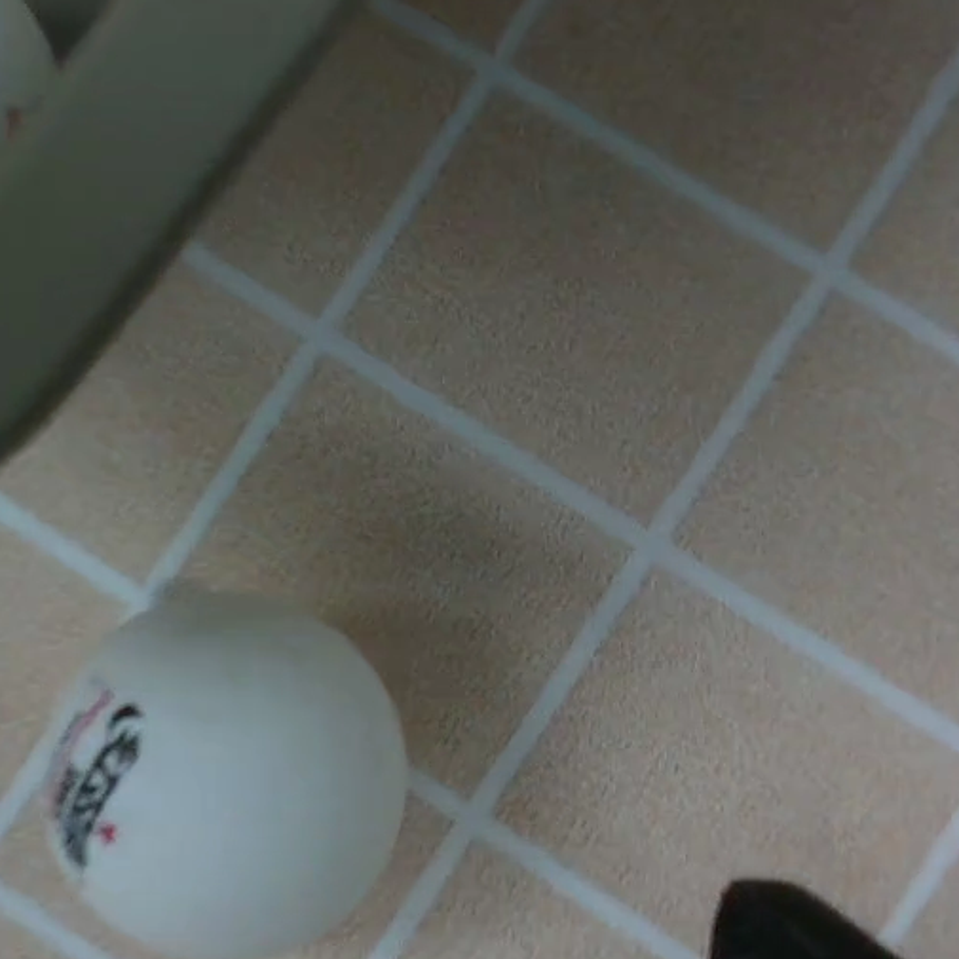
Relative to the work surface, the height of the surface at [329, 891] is 3.2 centimeters.
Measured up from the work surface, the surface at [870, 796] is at 0.0 centimeters.
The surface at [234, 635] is 3.5 centimeters above the work surface.
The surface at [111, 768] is 3.8 centimeters above the work surface.
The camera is 21.0 centimeters above the work surface.
